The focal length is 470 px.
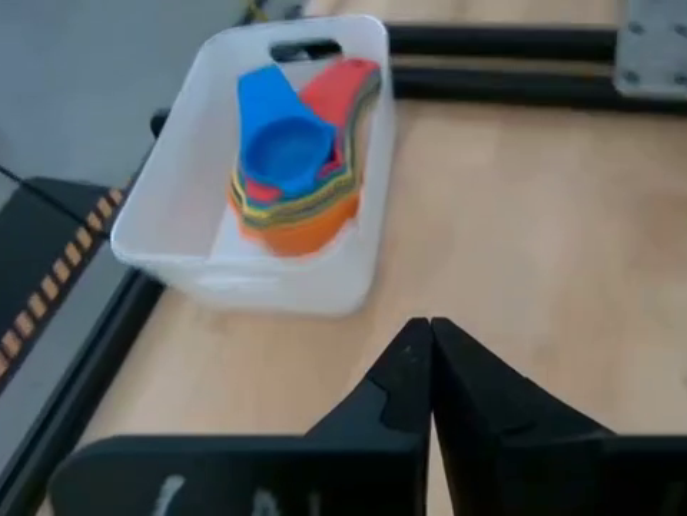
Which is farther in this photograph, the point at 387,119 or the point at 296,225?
the point at 387,119

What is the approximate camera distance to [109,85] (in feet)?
7.174

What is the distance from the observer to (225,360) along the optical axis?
0.295 meters

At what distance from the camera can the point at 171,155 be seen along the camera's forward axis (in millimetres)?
297

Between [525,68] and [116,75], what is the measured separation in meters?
2.308

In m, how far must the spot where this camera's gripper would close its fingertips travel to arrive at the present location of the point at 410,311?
0.169

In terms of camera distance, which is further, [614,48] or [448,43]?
[448,43]

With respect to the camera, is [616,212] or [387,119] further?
[387,119]

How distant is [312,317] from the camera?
29.3cm

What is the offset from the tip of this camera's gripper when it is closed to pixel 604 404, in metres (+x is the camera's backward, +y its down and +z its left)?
(-0.110, 0.053, -0.109)

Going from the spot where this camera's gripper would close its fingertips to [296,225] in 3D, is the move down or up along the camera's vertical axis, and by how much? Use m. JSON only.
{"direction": "up", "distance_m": 0.037}

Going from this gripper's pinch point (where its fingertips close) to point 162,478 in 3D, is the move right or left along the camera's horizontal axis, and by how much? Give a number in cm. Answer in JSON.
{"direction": "left", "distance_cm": 3.6}

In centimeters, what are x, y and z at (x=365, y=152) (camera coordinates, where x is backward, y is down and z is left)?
(-26.1, -5.9, -1.3)

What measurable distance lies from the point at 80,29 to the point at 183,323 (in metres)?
2.824

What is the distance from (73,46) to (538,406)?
2962 millimetres

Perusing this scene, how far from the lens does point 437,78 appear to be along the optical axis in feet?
1.148

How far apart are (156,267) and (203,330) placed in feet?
0.242

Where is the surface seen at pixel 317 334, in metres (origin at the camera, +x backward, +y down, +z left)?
(-0.286, 0.047, 0.015)

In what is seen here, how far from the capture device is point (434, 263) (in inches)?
11.30

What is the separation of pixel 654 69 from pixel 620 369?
0.204m

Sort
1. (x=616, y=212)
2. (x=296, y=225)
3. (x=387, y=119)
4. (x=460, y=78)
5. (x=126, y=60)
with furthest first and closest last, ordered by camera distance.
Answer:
(x=126, y=60), (x=460, y=78), (x=387, y=119), (x=616, y=212), (x=296, y=225)

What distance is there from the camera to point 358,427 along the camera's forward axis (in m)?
0.059

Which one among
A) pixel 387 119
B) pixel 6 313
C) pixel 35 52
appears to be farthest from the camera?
pixel 35 52

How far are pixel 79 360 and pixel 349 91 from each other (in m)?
0.236

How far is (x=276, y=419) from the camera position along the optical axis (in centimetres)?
26.6

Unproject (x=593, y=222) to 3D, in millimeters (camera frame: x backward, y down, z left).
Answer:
(-268, -21, -152)

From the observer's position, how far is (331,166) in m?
0.246
